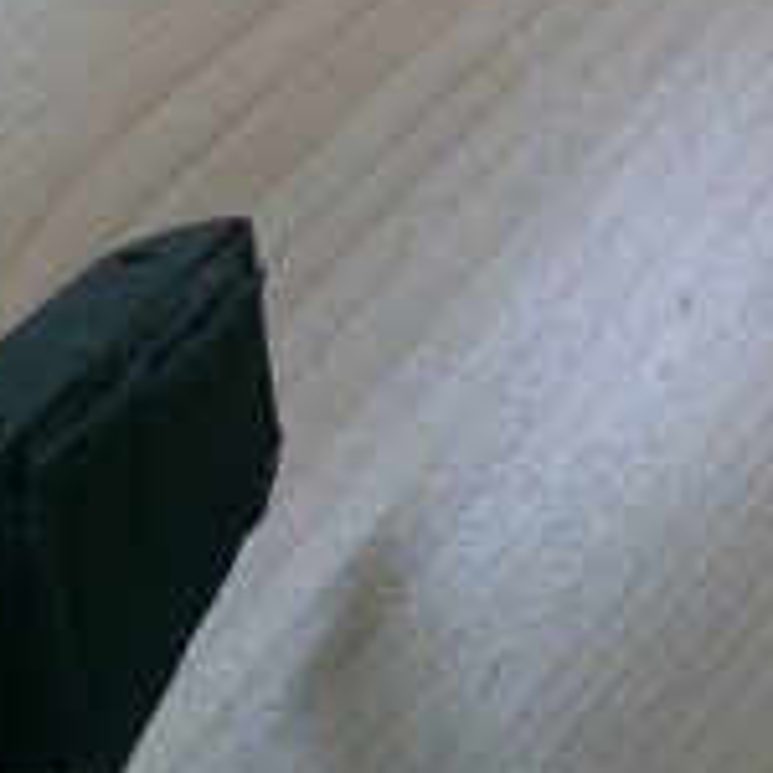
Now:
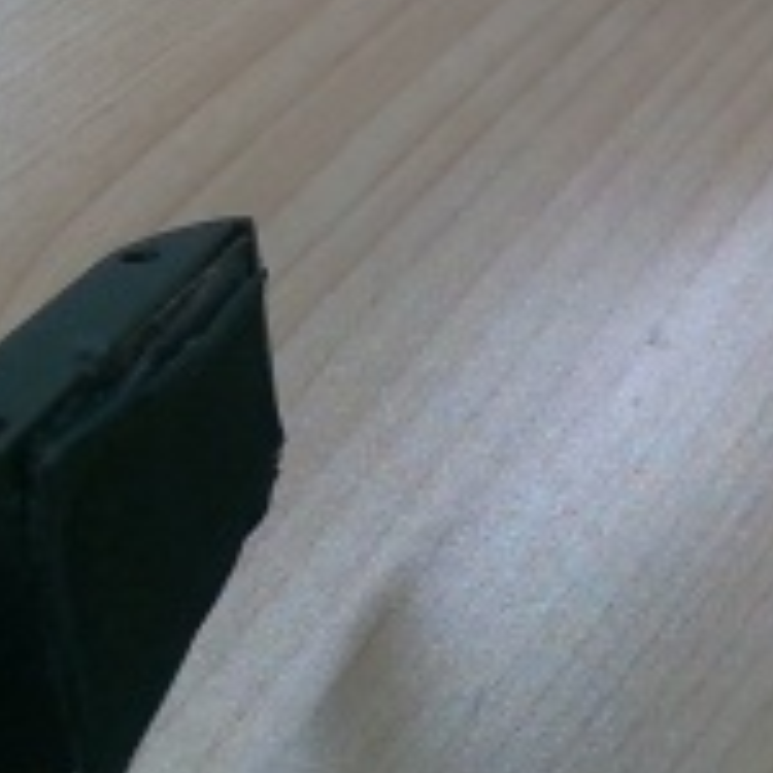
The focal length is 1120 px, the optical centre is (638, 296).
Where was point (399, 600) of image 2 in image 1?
[417, 564]
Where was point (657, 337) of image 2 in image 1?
[688, 304]
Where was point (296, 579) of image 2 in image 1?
[314, 539]
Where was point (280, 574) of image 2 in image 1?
[298, 533]
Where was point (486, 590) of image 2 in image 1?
[507, 557]
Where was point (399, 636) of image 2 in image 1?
[417, 601]
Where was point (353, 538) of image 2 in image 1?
[372, 499]
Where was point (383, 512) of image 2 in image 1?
[404, 474]
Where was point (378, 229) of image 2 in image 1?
[405, 182]
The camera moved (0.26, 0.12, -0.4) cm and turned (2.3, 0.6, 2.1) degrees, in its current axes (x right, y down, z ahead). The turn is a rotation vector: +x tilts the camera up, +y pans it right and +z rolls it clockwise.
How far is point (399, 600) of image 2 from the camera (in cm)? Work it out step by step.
Same point in image 1: (417, 564)
Lens distortion: small
With the camera's turn undone = (417, 564) rotated by (-2.3, -0.6, -2.1) degrees = (413, 621)
Disparity in y = 621 - 600 = 21 px
Pixels from centre = 621 - 296 = 325 px
Depth = (focal length · move down - pixels from centre · move ahead) / disparity = (1120 · 0.12 - 325 · (-0.4)) / 21 = (134.4 - (-130)) / 21 = 264.4 / 21 = 12.6 cm
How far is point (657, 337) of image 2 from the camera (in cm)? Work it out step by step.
Same point in image 1: (688, 304)
Lens distortion: small
With the camera's turn undone = (688, 304) rotated by (-2.3, -0.6, -2.1) degrees = (677, 347)
Disparity in x = 677 - 657 = 20 px
Pixels from centre = 677 - 638 = 39 px
Depth = (focal length · move right - pixels from centre · move ahead) / disparity = (1120 · 0.26 - 39 · (-0.4)) / 20 = (291.2 - (-15.6)) / 20 = 306.8 / 20 = 15.3 cm
